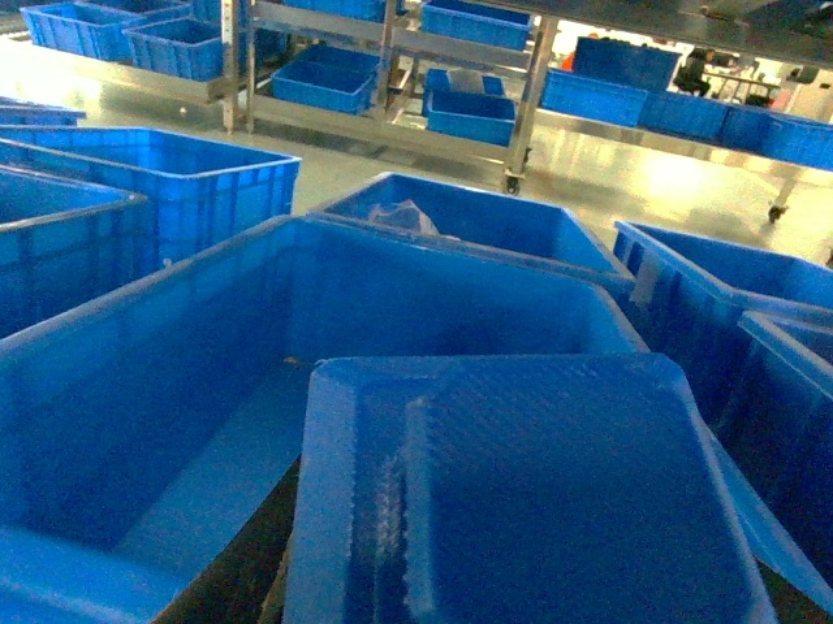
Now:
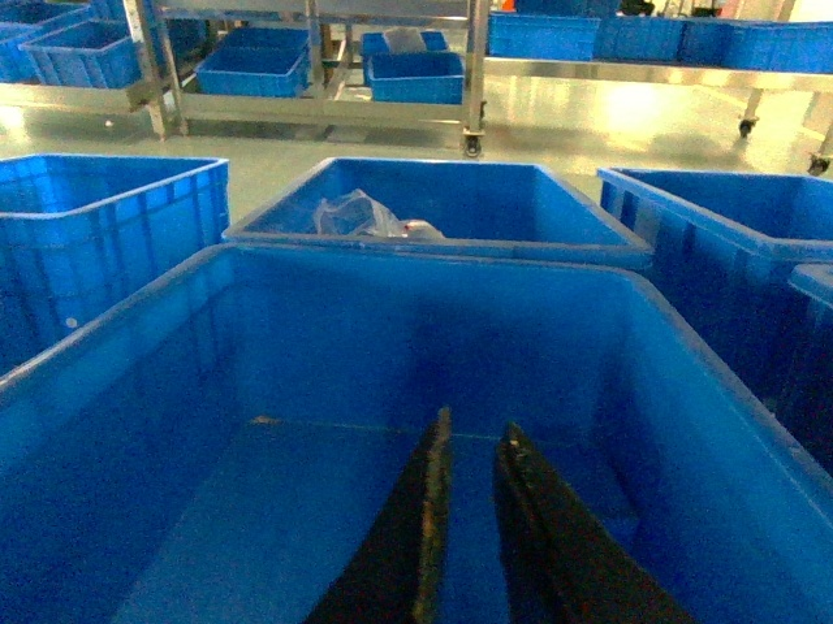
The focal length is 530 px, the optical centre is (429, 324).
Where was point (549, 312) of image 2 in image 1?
[547, 312]
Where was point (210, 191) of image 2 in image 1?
[282, 182]
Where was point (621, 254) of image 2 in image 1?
[610, 278]
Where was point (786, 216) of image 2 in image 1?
[779, 288]
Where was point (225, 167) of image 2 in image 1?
[298, 164]
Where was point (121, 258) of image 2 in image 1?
[212, 220]
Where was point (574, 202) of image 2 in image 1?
[587, 240]
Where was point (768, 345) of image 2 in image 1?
[717, 372]
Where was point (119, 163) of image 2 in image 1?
[209, 146]
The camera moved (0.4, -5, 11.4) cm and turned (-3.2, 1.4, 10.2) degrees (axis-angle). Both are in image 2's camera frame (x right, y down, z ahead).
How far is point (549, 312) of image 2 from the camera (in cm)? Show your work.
Same point in image 1: (547, 312)
Lens distortion: small
Without the rotation = (547, 312) rotated by (3.2, -1.4, -10.2) degrees = (527, 263)
Parallax in y = 263 - 312 = -49 px
Pixels from centre = 263 - 324 = -61 px
Depth = (focal length * move down - pixels from centre * move ahead) / parallax = (530 * (-5) - (-61) * 11.4) / (-49) = (-2650 - (-695.4)) / (-49) = -1954.6 / (-49) = 39.9 cm
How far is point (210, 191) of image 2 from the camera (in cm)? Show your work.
Same point in image 1: (282, 182)
Lens distortion: small
Without the rotation = (282, 182) rotated by (3.2, -1.4, -10.2) degrees = (240, 179)
Parallax in x = 240 - 210 = 30 px
Pixels from centre = 240 - 429 = -189 px
Depth = (focal length * move right - pixels from centre * move ahead) / parallax = (530 * 0.4 - (-189) * 11.4) / 30 = (212 - (-2154.6)) / 30 = 2366.6 / 30 = 78.9 cm
